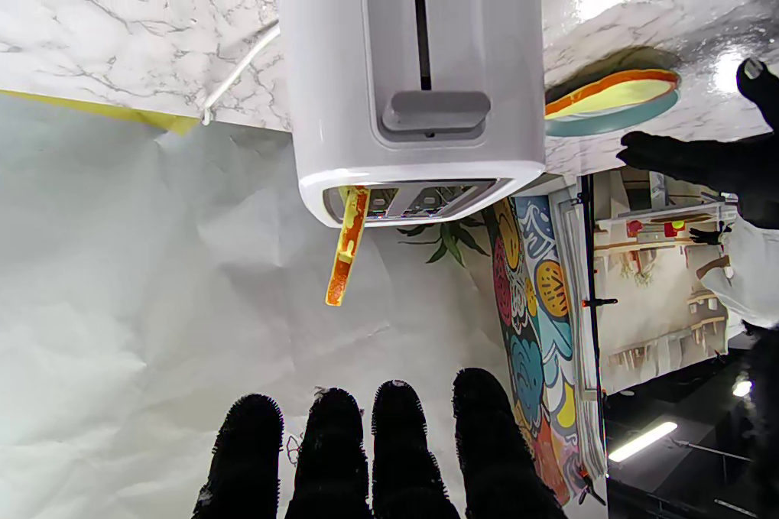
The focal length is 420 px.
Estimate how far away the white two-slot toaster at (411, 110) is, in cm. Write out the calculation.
True size ≈ 12.4 cm
Opposite edges: (291, 115), (543, 106)
Size in pixels = √((543 − 291)² + (115 − 106)²) = 252 px
Distance = focal length × true size ÷ size in pixels = 420 × 12.4 ÷ 252 = 20.7 cm
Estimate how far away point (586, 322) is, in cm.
137.9
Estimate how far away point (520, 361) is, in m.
1.23
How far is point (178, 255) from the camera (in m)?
0.79
